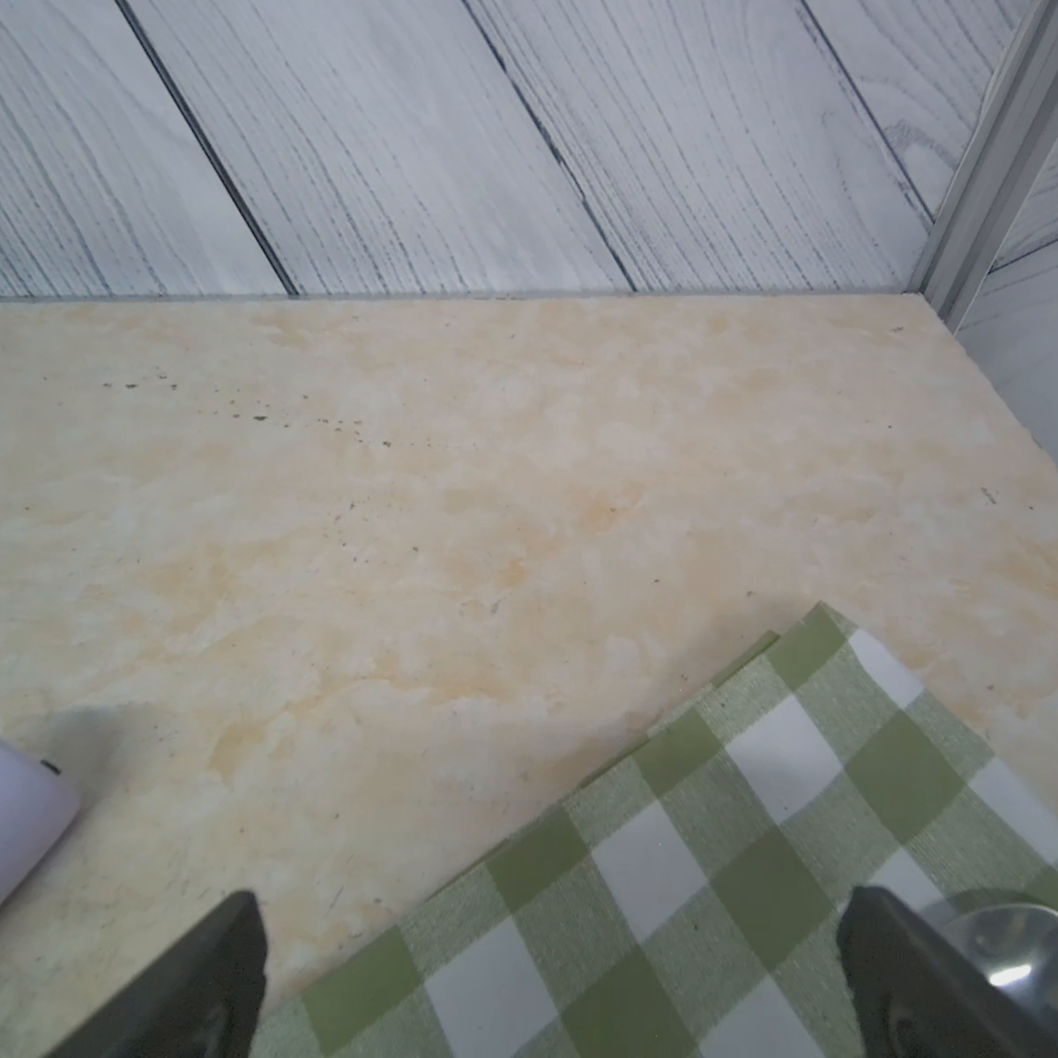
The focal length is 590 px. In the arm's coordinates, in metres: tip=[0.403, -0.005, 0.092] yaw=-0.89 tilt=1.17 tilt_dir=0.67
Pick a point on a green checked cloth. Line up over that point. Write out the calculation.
Green checked cloth: pixel (639, 931)
Where the gripper would land: (563, 970)
Error right in the picture ≈ 0.019 m
Error up in the picture ≈ 0.008 m
Picture right, in the arm's axes = (cos(yaw), sin(yaw)) = (cos(-0.89), sin(-0.89)) = (0.629, -0.777)
Picture up, in the arm's axes = (-sin(yaw), cos(yaw)) = (0.777, 0.629)
Move = error right × picture right + error up × picture up = 0.019 × (0.629, -0.777) + 0.008 × (0.777, 0.629) = (0.018, -0.010) m
Goal = tip + move = (0.403, -0.005) + (0.018, -0.010) = (0.421, -0.015) m
Length of the move = √(0.018² + (-0.010)²) = 0.021 m
Lined up before moving (within 0.02 m)? 0.021 ≥ 0.02, so no
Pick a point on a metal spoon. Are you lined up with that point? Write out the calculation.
Metal spoon: pixel (1022, 942)
Where the gripper would land: (563, 970)
Error right in the picture ≈ 0.108 m
Error up in the picture ≈ 0.005 m
Picture right, in the arm's axes = (cos(yaw), sin(yaw)) = (cos(-0.89), sin(-0.89)) = (0.629, -0.777)
Picture up, in the arm's axes = (-sin(yaw), cos(yaw)) = (0.777, 0.629)
Move = error right × picture right + error up × picture up = 0.108 × (0.629, -0.777) + 0.005 × (0.777, 0.629) = (0.072, -0.081) m
Goal = tip + move = (0.403, -0.005) + (0.072, -0.081) = (0.475, -0.086) m
Length of the move = √(0.072² + (-0.081)²) = 0.108 m
Lined up (within 0.02 m)? 0.108 ≥ 0.02, so no
